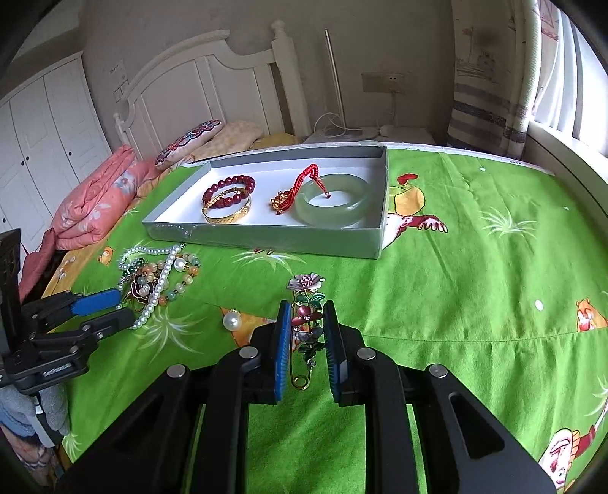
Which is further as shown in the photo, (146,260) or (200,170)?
(200,170)

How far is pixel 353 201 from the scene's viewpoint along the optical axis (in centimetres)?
20.6

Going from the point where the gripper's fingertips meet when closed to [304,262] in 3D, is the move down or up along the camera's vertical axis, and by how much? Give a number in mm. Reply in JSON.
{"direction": "up", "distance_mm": 27}

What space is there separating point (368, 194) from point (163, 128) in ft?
5.094

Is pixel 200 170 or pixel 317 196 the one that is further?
pixel 200 170

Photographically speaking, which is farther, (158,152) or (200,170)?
(158,152)

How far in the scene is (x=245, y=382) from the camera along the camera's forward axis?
0.067 m

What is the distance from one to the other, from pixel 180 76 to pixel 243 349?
4.701ft

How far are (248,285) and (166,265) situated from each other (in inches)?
3.78

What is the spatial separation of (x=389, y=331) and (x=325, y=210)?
0.117 metres

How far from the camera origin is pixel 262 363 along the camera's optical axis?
3.00 inches

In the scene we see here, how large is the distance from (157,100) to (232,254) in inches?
58.98

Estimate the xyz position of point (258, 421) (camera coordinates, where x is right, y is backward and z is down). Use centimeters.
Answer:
(-2.7, -10.8, 9.9)

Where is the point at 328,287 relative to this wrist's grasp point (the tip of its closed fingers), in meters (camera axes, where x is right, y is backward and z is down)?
(0.015, -0.041, -0.010)

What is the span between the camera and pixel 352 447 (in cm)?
8.8

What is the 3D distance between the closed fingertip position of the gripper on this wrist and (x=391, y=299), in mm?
61

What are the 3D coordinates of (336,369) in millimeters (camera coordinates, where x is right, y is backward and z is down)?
(11, -74, 41)

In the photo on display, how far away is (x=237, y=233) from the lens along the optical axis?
8.06 inches

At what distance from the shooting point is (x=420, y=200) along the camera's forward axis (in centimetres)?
22.2

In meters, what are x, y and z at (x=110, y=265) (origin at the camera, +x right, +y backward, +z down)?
(-0.290, -0.257, 0.021)

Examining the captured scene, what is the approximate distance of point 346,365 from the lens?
0.076 m

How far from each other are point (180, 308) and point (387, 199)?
0.200 metres

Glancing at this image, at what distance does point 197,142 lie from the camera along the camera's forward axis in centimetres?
84.3

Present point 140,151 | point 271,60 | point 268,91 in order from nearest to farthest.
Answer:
point 271,60, point 268,91, point 140,151

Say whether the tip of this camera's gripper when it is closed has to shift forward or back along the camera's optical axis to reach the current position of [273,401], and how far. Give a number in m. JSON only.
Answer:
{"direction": "back", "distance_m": 0.064}

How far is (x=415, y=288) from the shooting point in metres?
0.152

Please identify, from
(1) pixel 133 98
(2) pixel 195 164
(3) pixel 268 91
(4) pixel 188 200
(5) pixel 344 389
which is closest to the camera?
(5) pixel 344 389
